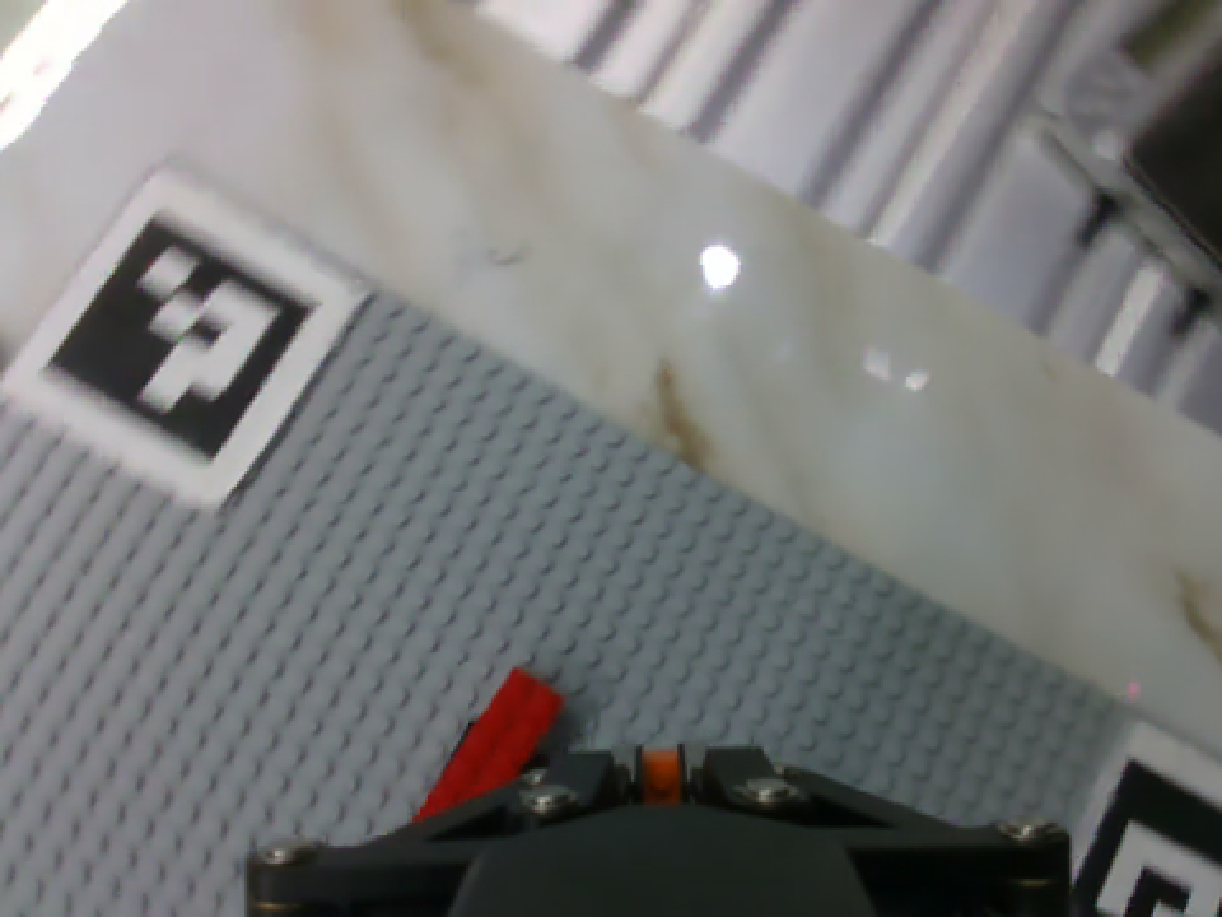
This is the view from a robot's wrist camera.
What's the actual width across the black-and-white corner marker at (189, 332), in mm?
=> 65
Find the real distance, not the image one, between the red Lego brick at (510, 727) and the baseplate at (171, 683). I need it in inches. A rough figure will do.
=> 3
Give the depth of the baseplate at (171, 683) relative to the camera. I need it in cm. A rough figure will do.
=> 30
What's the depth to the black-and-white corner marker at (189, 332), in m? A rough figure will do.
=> 0.31
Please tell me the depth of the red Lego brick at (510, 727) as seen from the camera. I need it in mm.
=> 294
